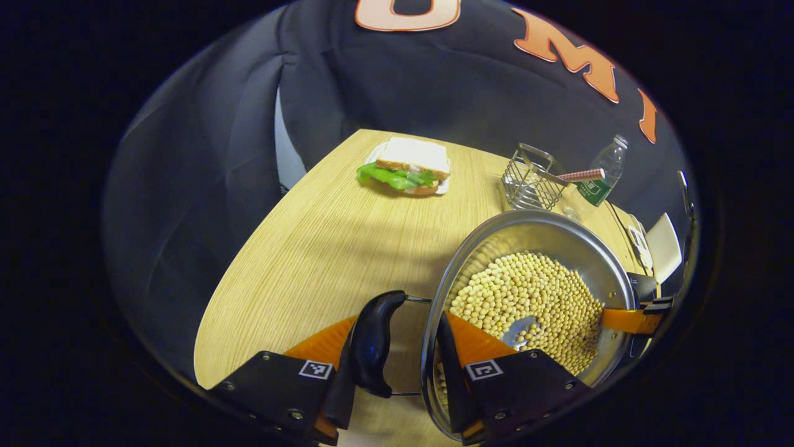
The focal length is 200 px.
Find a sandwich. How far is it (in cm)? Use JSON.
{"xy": [409, 166], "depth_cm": 25.7}
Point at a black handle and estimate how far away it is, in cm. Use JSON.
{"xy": [370, 340], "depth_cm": 9.6}
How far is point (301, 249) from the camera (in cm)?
20.5
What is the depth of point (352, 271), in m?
0.193
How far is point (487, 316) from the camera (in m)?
0.157
